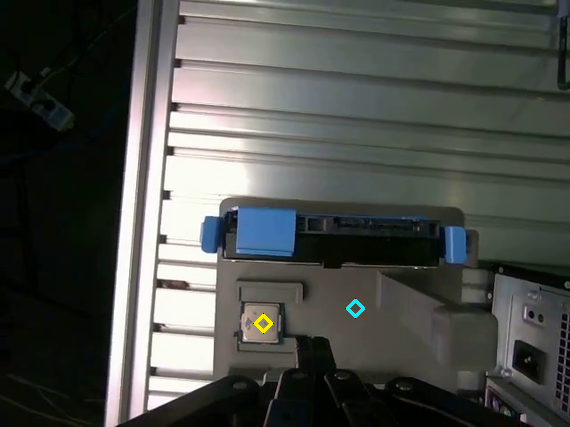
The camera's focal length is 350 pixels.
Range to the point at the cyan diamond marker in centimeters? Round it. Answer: approx. 31 cm
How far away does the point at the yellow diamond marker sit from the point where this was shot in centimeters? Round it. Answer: approx. 30 cm
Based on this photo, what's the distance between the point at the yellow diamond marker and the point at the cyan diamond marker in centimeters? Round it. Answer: approx. 8 cm
